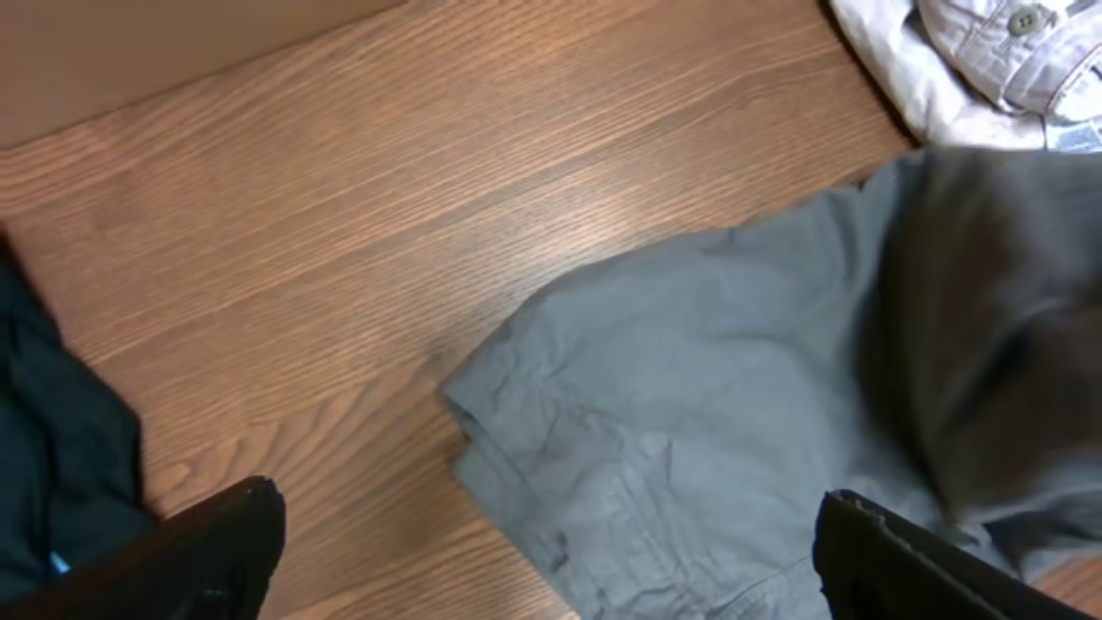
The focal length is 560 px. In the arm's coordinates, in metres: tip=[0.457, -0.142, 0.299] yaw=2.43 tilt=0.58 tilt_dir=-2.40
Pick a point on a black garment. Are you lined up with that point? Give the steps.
Black garment: at (74, 514)
Spot straight below the gripper: (518, 411)
Gap right in the image ≈ -0.270 m
Gap up in the image ≈ -0.062 m
Image right, in the arm's axes = (cos(yaw), sin(yaw)) = (cos(2.43), sin(2.43)) = (-0.757, 0.653)
Image up, in the arm's axes = (-sin(yaw), cos(yaw)) = (-0.653, -0.757)
Move = gap right × image right + gap up × image up = -0.270 × (-0.757, 0.653) + (-0.062) × (-0.653, -0.757) = (0.245, -0.129) m
Target = tip + move = (0.457, -0.142) + (0.245, -0.129) = (0.702, -0.271) m
Length of the move = √(0.245² + (-0.129)²) = 0.277 m
Lined up (within 0.02 m)? 0.277 ≥ 0.02, so no
